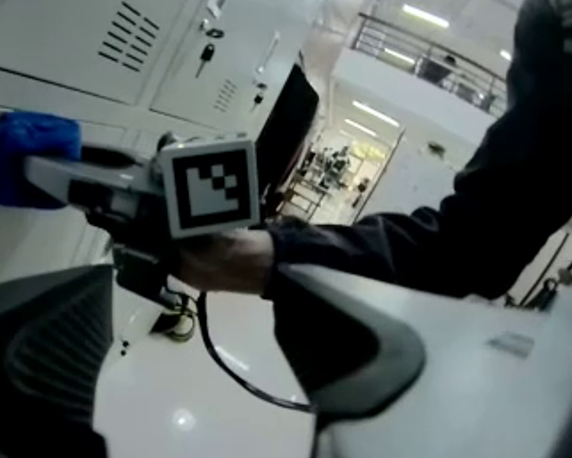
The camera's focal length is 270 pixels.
What's the depth of the blue cloth located at [11, 157] in this frame? Reply in plain English. About 0.13 m.
Which one is deeper in the image, pixel [366, 34] or pixel [47, 212]? Reply in plain English. Pixel [366, 34] is the more distant one.
Straight-line distance, the blue cloth located at [11, 157] to pixel [47, 212]? Reply in plain English. 0.12 m or so.
What distance is pixel [250, 305] from the camera at? Reply in plain English. Looks like 1.64 m.
Give me the direct distance from pixel [348, 113] to pixel [250, 305]. Reply in plain English. The distance is about 3.58 m.
the depth at pixel [435, 163]? Reply in plain English. Estimated at 3.81 m.
Estimate the real-world distance between pixel [435, 163] and pixel [366, 34]. Reply in plain English. Straight line: 2.19 m.
From the camera, how far is pixel [348, 113]? Reply in plain English. It's 4.15 m away.
